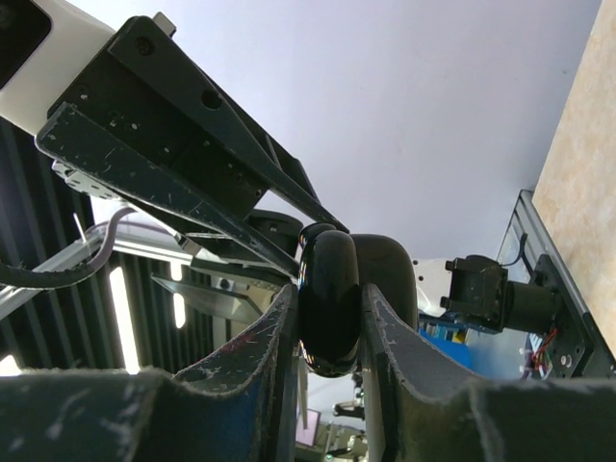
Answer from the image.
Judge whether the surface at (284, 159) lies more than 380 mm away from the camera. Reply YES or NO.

NO

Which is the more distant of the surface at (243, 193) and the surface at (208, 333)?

surface at (208, 333)

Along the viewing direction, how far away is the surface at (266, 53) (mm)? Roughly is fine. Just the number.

745

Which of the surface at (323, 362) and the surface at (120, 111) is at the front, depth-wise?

surface at (323, 362)

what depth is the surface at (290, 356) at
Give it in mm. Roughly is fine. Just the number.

100

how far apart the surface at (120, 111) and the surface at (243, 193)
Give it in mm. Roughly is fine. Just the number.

70

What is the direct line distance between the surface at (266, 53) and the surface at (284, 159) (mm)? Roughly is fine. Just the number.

589

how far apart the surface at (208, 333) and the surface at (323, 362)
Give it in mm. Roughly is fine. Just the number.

4730

